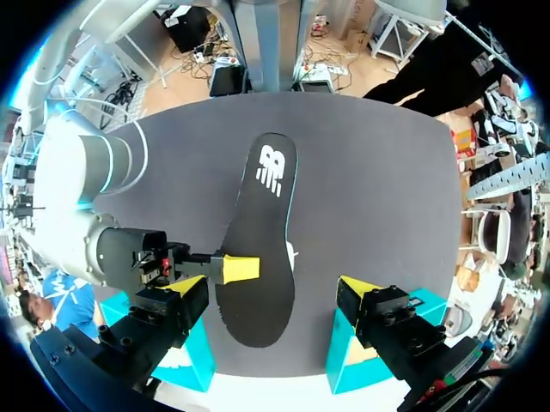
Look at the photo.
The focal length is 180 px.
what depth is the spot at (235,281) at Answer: About 18.1 cm.
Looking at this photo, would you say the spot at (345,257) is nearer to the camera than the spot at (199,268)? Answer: no
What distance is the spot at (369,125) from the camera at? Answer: Around 44.9 cm.
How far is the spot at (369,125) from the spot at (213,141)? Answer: About 46.3 cm.
